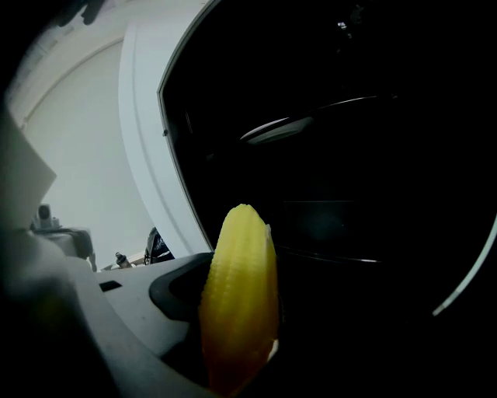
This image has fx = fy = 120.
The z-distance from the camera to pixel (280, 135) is 22.2cm.
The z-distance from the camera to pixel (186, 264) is 6.4cm.
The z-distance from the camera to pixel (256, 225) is 10.0cm.
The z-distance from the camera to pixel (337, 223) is 33.4cm.
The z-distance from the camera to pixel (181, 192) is 20.6cm.
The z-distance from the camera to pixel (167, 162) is 19.1cm.
